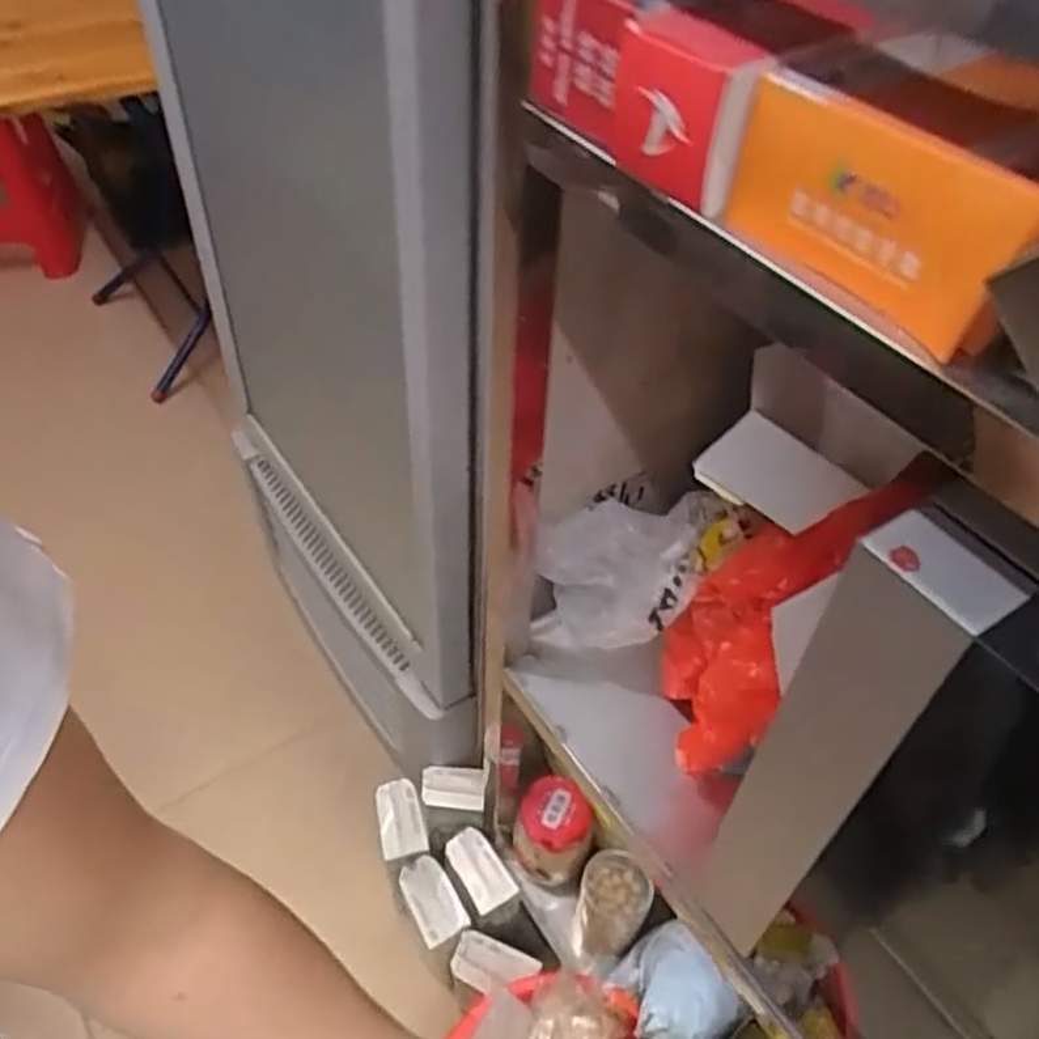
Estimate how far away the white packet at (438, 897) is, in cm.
110.2
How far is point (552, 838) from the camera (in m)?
1.079
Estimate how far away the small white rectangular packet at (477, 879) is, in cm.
113.2
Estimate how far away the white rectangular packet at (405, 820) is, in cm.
115.9
